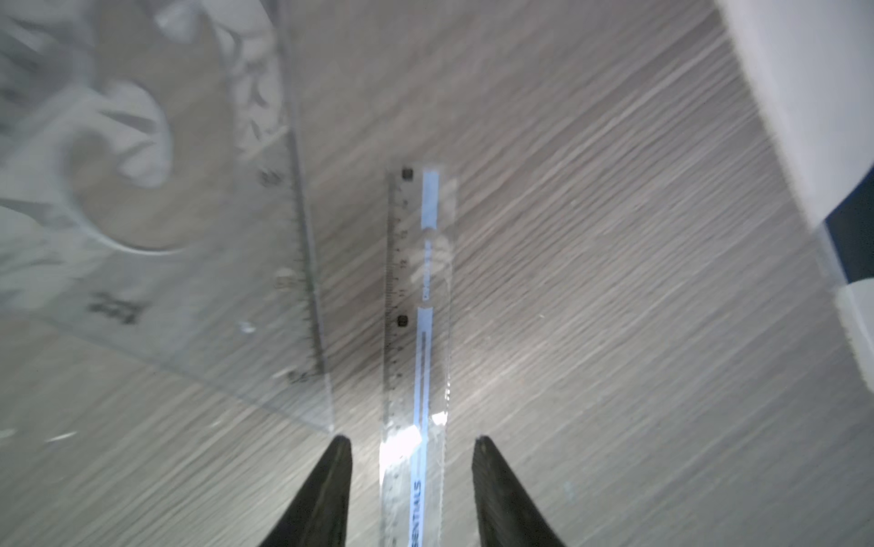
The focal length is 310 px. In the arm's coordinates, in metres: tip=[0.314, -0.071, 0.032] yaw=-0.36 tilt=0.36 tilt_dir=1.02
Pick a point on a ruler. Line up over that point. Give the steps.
Ruler: at (420, 253)
Where the gripper would land: (419, 408)
Offset right in the image: about -0.001 m
Offset up in the image: about 0.055 m
Image right, in the arm's axes = (cos(yaw), sin(yaw)) = (cos(-0.36), sin(-0.36)) = (0.936, -0.352)
Image up, in the arm's axes = (-sin(yaw), cos(yaw)) = (0.352, 0.936)
Move = offset right * image right + offset up * image up = -0.001 * (0.936, -0.352) + 0.055 * (0.352, 0.936) = (0.018, 0.052) m
Target = tip + move = (0.314, -0.071) + (0.018, 0.052) = (0.332, -0.019) m
Length of the move = sqrt(0.018^2 + 0.052^2) = 0.055 m
Already lined up (within 0.02 m)? 0.055 >= 0.02, so no
